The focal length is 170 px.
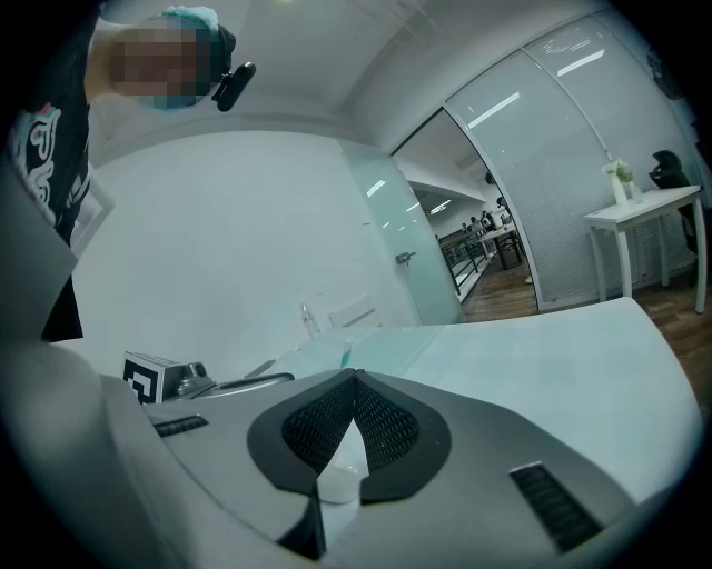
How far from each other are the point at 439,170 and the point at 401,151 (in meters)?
0.937

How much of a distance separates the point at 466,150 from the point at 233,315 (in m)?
3.617

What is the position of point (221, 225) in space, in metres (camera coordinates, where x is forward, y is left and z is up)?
(0.800, 0.791, 0.343)

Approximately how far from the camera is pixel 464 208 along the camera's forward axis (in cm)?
300.9

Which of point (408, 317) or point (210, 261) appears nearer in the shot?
point (210, 261)

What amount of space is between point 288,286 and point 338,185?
97.7 cm

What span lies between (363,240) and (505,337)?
1.181 m

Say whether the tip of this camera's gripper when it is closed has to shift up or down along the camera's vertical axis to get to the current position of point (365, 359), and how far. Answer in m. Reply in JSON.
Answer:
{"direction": "down", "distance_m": 0.164}

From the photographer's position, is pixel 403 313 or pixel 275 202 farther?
pixel 403 313

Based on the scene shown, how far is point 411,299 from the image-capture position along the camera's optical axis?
146.8cm

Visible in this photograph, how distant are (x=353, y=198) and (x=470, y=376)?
1.480 m

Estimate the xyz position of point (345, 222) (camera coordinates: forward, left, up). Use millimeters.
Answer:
(1270, 92, 476)

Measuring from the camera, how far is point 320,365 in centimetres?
53.3

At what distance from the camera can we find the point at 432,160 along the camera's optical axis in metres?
2.286

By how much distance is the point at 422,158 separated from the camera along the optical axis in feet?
7.299

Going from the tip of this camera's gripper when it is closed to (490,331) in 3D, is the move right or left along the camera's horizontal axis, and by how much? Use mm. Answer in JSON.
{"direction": "right", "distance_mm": 298}

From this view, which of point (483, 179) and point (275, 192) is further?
point (483, 179)

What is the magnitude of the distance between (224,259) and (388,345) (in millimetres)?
935

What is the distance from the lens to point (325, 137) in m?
1.398

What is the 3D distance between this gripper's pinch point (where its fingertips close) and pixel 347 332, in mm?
694

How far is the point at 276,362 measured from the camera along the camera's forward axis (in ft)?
2.403

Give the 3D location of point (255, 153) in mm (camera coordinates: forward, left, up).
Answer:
(981, 779, 994)

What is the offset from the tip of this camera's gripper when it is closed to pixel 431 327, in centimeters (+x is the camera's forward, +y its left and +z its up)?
(36.4, -22.8, -7.8)

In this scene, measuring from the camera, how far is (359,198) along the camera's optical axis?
1.419 meters

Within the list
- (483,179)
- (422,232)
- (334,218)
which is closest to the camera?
(334,218)

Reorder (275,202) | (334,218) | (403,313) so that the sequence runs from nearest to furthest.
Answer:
(275,202) < (334,218) < (403,313)

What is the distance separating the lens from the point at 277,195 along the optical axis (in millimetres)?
1021
